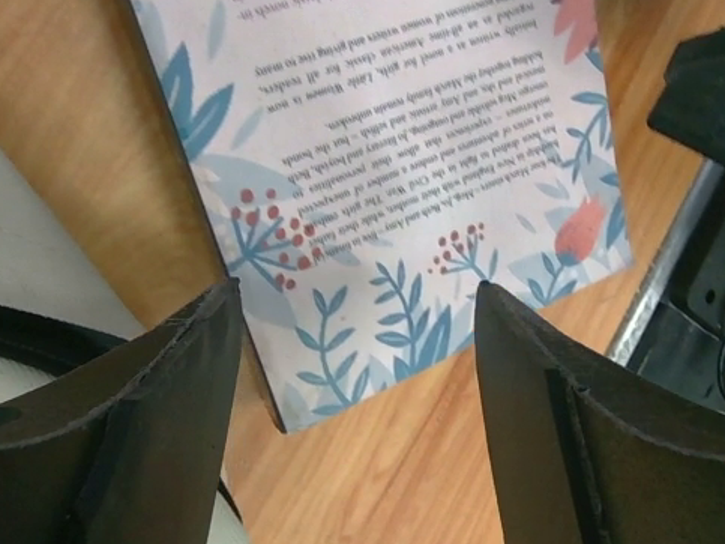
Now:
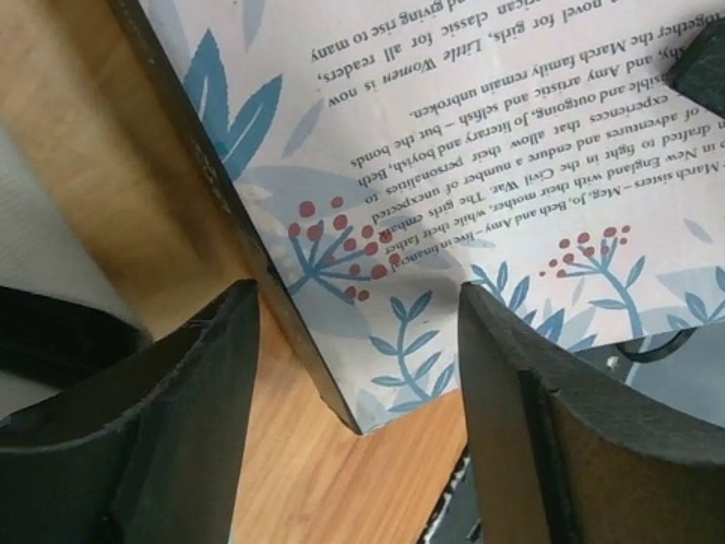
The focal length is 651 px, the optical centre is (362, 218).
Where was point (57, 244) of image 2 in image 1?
[66, 276]
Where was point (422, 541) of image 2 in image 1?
out of view
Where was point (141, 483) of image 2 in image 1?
on the gripper
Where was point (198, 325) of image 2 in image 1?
on the gripper
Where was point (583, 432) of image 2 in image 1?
on the gripper
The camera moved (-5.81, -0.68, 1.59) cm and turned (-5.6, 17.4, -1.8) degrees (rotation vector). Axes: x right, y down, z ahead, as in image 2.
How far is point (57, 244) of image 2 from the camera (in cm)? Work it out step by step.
In image 1: (66, 276)
Lens distortion: small
Corrected for the turn = (66, 276) rotated by (5.6, -17.4, 1.8) degrees = (-220, 203)
Disparity in x = -220 − 57 = -277 px
Pixels from centre = -220 − 362 = -582 px
Depth = (focal length × move right − pixels from centre × move ahead) ÷ disparity = (651 × (-5.81) − (-582) × 1.59) ÷ (-277) = (-3782.31 − (-925.38)) ÷ (-277) = -2856.93 ÷ (-277) = 10.3 cm
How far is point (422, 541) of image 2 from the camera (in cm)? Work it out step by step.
In image 1: out of view, so can't triangulate
Depth ≈ 25.7 cm
